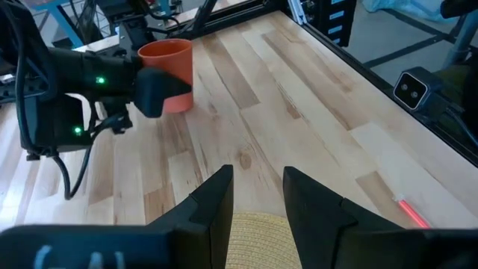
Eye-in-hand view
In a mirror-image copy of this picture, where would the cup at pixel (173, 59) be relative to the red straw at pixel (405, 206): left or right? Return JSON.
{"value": "right"}

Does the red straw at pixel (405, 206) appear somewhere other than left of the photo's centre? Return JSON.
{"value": "yes"}

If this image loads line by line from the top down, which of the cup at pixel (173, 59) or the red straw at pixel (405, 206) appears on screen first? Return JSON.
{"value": "the cup"}

